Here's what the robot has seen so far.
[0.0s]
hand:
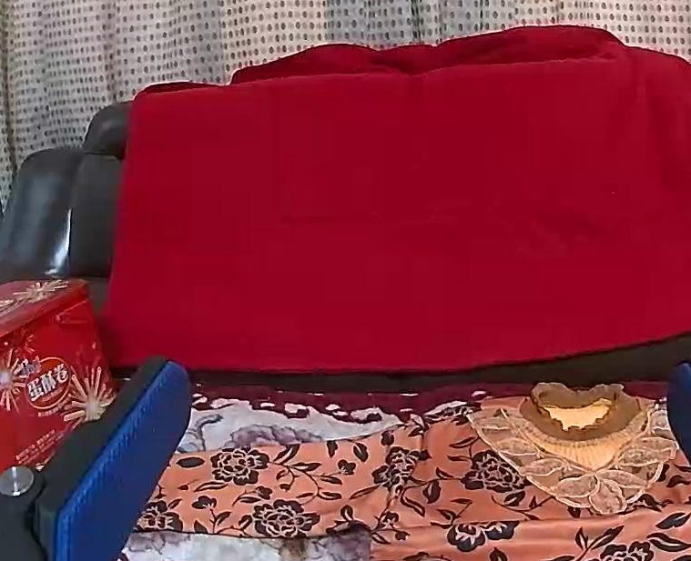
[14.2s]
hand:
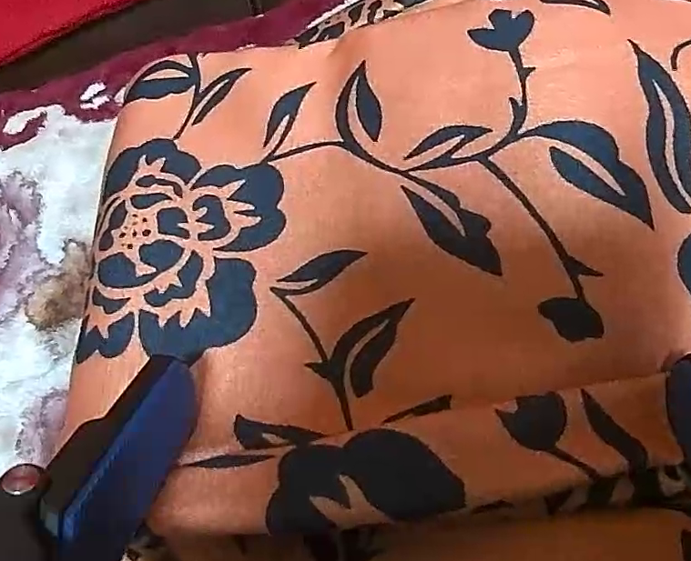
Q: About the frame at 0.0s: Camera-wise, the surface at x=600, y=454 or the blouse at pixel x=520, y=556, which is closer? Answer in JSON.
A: {"estimate": "blouse at pixel x=520, y=556"}
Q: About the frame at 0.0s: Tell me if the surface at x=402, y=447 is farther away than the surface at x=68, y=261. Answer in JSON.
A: {"estimate": false}
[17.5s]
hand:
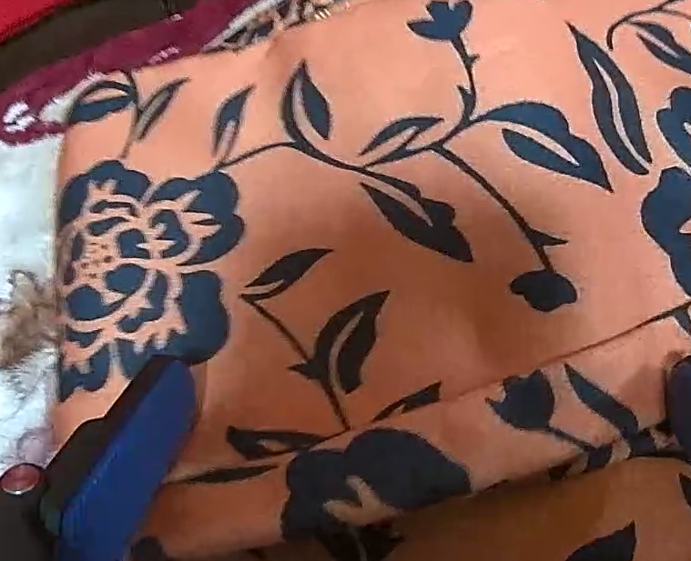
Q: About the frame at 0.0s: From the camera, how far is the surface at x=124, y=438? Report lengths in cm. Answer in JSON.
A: {"estimate_cm": 9.6}
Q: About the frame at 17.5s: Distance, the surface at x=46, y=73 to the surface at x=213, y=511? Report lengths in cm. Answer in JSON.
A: {"estimate_cm": 29.8}
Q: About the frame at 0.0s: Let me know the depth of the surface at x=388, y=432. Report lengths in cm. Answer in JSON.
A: {"estimate_cm": 66.8}
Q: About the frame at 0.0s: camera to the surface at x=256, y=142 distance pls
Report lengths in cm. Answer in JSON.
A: {"estimate_cm": 92.0}
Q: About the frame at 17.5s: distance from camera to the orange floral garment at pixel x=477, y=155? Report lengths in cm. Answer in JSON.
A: {"estimate_cm": 13.4}
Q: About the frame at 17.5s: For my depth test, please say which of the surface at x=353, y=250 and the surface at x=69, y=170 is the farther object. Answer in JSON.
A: {"estimate": "surface at x=69, y=170"}
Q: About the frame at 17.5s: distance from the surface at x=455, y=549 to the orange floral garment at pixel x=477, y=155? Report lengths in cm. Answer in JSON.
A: {"estimate_cm": 9.2}
